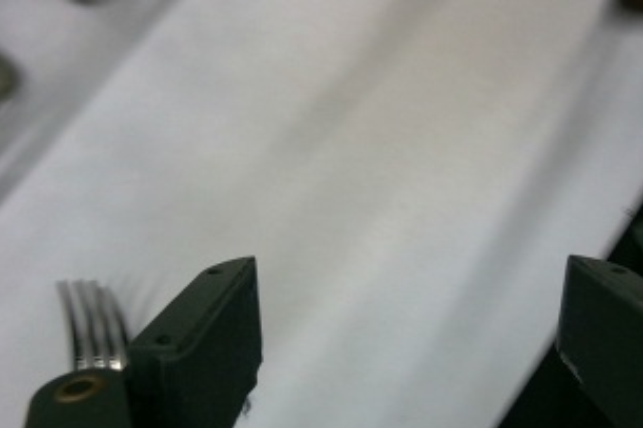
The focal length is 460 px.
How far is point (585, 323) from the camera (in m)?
0.094
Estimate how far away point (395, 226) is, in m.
0.201
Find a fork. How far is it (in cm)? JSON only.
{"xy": [91, 325], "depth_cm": 18.2}
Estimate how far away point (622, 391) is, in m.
0.083
